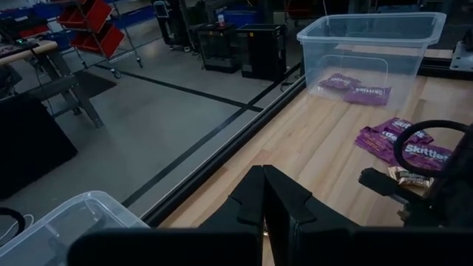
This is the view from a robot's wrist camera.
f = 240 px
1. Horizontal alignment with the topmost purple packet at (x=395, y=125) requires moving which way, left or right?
right
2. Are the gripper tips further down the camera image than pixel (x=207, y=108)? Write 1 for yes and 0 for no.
1
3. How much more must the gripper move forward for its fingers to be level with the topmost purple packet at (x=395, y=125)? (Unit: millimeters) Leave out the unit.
321
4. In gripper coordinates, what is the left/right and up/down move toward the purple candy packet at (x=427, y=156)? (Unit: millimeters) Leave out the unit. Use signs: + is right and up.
289, -104
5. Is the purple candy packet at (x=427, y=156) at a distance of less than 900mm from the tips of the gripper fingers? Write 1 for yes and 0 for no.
1
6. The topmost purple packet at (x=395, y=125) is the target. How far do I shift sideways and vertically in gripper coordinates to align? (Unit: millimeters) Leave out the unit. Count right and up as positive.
278, -78
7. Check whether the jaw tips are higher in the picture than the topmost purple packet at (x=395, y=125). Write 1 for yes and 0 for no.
0
